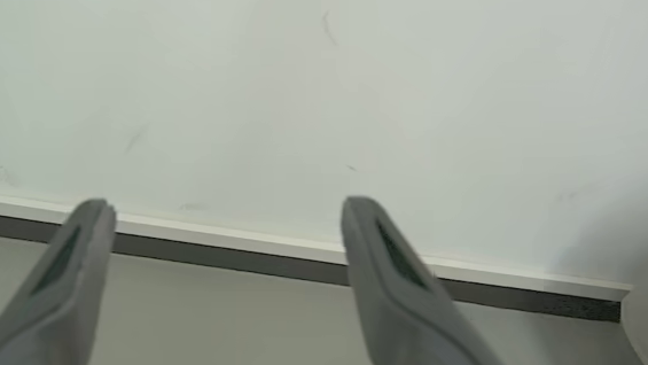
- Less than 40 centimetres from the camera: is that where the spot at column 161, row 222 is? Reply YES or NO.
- NO
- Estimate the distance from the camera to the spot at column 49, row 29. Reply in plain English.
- The depth is 59.1 centimetres.
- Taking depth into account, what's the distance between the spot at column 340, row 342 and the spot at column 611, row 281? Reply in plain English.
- I'd say 41.7 centimetres.
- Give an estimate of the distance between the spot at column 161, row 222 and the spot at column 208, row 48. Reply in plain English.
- Roughly 26.0 centimetres.
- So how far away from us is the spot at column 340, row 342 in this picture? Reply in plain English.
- 74.9 centimetres from the camera.
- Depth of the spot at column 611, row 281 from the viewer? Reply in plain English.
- Its depth is about 88.8 centimetres.
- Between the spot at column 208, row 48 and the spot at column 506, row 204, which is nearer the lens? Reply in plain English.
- The spot at column 208, row 48 is closer.
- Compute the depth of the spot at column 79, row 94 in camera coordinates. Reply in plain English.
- I'd estimate 64.0 centimetres.
